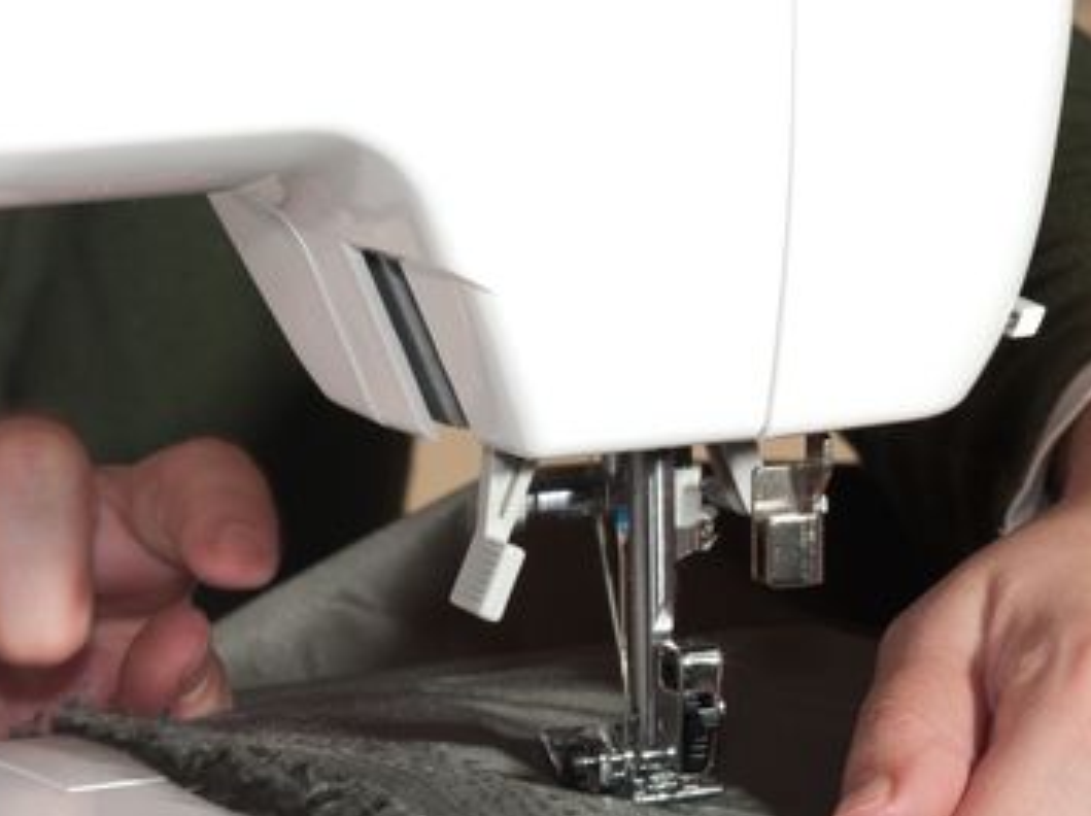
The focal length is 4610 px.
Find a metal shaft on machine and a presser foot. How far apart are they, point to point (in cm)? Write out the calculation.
Metal shaft on machine: at (650, 595), depth ≈ 72.9 cm
Presser foot: at (672, 749), depth ≈ 73.5 cm
Gap across the image ≈ 2.5 cm
Depth gap = 73.5 - 72.9 = 0.6 cm
Distance = sqrt(gap across the image^2 + depth gap^2) = sqrt(2.5^2 + 0.6^2) = 2.6 cm
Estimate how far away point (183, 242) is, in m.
1.13
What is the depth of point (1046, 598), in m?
0.74
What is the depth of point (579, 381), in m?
0.69
